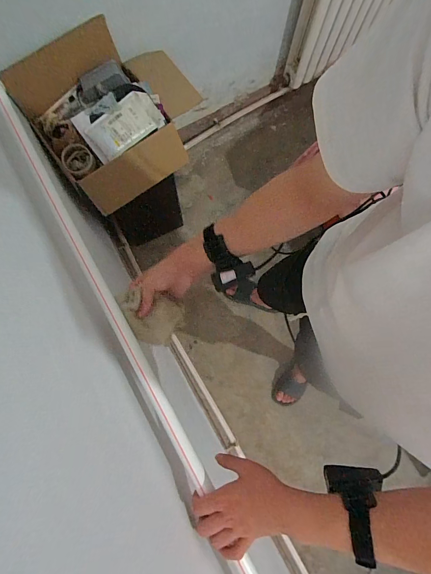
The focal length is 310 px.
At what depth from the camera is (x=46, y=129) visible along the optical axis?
0.935 m

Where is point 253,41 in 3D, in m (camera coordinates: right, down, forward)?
(0.164, -1.058, 1.324)

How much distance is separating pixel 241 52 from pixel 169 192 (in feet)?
2.600

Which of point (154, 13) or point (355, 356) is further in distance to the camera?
point (154, 13)

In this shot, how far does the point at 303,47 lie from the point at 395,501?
5.049 ft

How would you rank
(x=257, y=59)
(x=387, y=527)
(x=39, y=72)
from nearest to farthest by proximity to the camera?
(x=387, y=527)
(x=39, y=72)
(x=257, y=59)

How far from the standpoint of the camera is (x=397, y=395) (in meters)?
0.341

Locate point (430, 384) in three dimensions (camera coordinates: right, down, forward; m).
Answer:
(0.204, 0.093, 0.291)

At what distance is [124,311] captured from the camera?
518 millimetres

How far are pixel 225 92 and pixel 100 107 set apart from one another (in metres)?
0.729

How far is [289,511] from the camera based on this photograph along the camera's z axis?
38.9cm

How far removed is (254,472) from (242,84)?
1553 millimetres

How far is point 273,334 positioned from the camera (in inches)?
56.81

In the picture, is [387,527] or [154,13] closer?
[387,527]

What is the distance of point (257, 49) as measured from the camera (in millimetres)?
1375

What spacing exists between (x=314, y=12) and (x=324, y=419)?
5.295 feet

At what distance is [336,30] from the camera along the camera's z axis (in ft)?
3.993

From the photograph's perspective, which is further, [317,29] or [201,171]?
[201,171]

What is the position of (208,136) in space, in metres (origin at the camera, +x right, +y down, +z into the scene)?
(-0.036, -0.755, 1.538)

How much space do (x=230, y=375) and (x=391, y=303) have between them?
45.57 inches

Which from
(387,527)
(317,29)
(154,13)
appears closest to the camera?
(387,527)

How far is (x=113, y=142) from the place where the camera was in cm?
91.1

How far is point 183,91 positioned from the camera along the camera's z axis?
128.3 cm
